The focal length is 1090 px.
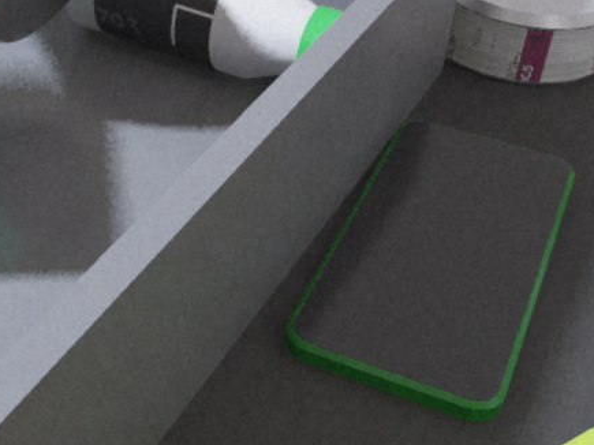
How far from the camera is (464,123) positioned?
1.510 ft

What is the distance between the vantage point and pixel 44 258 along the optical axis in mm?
363

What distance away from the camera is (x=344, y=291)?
1.178 ft

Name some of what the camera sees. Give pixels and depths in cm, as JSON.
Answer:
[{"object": "bottle", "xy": [197, 6], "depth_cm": 43.9}, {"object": "phone", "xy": [436, 270], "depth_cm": 37.2}, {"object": "can", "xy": [534, 12], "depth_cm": 46.7}]

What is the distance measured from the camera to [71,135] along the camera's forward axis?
0.420m

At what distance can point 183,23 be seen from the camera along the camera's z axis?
443 mm

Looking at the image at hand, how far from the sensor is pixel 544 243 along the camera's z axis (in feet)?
1.279
